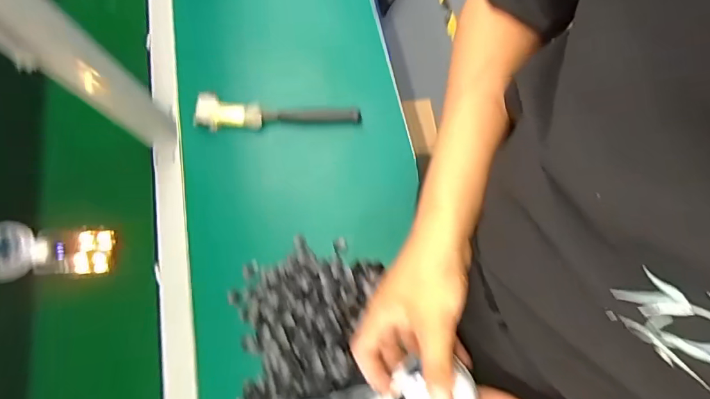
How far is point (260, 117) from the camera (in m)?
0.684
